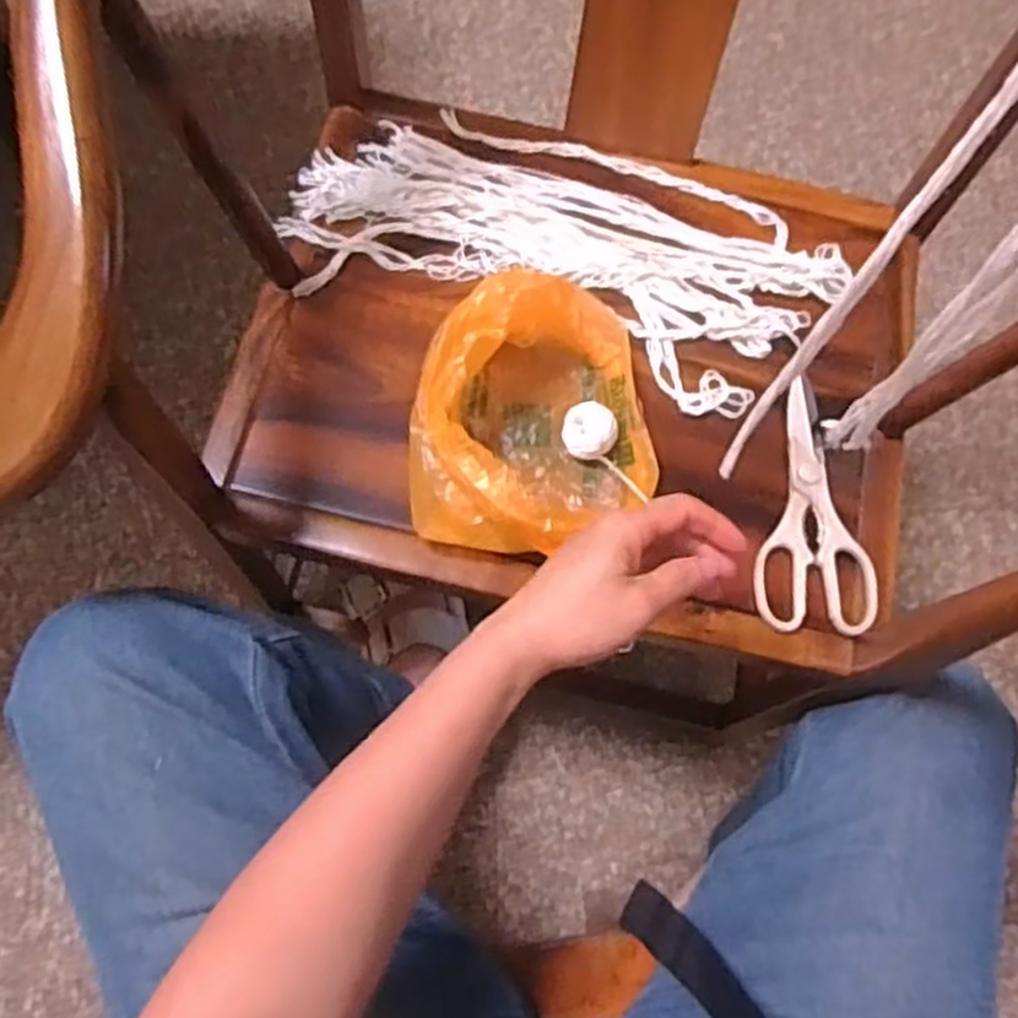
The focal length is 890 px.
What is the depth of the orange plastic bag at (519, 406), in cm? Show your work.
Opposite edges: (537, 270), (538, 555)
Physical span ≈ 19.9 cm
Span in pixels = √((538 - 537)² + (555 - 270)²) = 285 px
Distance = focal length · physical span / span in pixels = 890 · 19.9 / 285 = 62.1 cm
